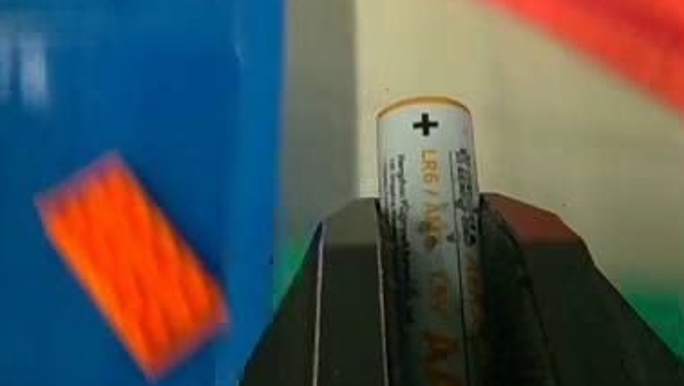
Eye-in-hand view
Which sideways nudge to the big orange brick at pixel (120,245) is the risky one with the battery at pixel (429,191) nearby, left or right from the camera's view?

right

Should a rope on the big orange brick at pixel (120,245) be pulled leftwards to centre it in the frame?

no

